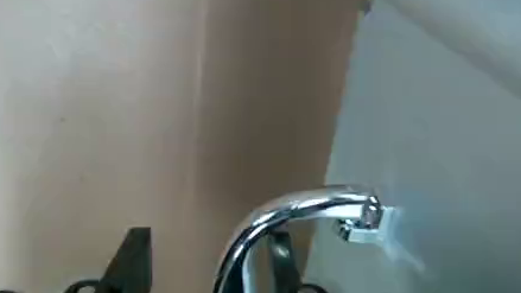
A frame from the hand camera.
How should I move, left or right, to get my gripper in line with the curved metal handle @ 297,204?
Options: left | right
right

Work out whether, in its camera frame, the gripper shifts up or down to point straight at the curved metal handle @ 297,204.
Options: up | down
up

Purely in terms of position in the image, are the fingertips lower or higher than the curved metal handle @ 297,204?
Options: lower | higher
lower

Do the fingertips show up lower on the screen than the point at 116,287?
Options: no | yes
no

